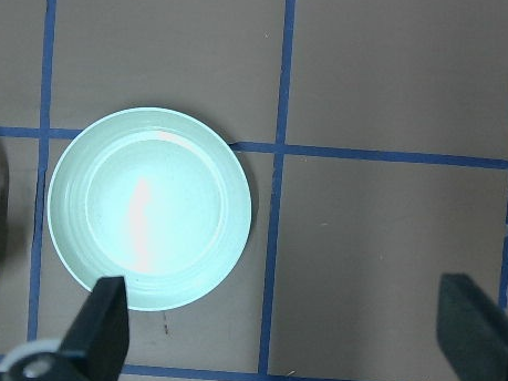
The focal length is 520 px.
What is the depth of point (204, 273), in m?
0.518
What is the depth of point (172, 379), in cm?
53.6
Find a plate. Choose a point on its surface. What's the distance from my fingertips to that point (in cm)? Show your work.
Where the fingertips would meet: at (281, 286), depth ≈ 15.9 cm
Plate: at (148, 204), depth ≈ 52.3 cm
Forward = object depth - fingertip depth = 52.3 - 15.9 = 36.4 cm
Right of the fingertips ≈ -10.8 cm
Down from the fingertips ≈ 0.5 cm
Straight-line distance = sqrt(forward^2 + right^2 + down^2) = sqrt(36.4^2 + (-10.8)^2 + 0.5^2) = 38.0 cm
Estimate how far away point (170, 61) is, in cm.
52.4
